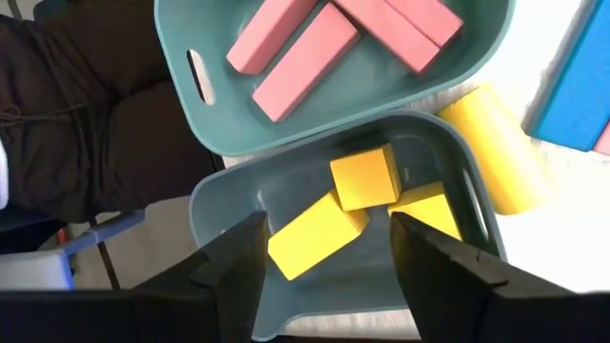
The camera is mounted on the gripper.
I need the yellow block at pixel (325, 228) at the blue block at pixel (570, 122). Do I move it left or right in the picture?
right
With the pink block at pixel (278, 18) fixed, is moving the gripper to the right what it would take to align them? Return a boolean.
false
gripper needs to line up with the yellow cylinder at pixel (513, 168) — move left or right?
right
